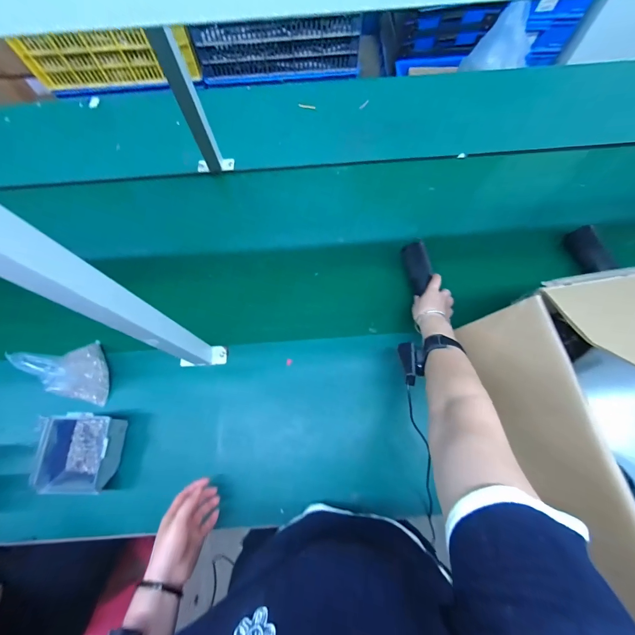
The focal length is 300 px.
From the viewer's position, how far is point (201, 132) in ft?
2.371

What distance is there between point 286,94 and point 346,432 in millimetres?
950

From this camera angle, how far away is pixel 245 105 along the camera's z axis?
0.840 meters

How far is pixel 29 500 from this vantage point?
1.979 ft

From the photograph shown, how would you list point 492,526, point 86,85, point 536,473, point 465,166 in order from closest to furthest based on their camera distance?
point 492,526 < point 536,473 < point 465,166 < point 86,85

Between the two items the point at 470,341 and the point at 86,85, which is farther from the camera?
the point at 86,85

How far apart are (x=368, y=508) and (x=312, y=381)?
0.248 m

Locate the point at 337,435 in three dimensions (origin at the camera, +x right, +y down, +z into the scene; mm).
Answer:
(39, 233, 584)

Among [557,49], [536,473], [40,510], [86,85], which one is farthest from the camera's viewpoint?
[557,49]

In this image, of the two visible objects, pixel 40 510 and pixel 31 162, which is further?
pixel 31 162

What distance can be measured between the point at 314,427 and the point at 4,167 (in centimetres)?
109.7

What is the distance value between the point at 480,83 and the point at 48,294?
1.356 metres

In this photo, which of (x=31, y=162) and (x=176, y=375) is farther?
(x=31, y=162)

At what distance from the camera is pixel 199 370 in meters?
0.648

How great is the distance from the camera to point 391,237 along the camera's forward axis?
0.953 metres

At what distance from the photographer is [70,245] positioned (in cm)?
88.1

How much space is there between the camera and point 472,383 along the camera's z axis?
0.366 meters

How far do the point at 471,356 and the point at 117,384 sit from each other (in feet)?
2.296

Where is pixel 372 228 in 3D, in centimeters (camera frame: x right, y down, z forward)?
(17.8, -28.8, 96.1)

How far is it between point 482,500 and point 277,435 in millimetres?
428

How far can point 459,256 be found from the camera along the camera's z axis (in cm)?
85.9

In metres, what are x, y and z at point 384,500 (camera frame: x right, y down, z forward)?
(0.123, 0.335, 0.544)

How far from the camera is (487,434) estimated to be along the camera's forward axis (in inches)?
12.07
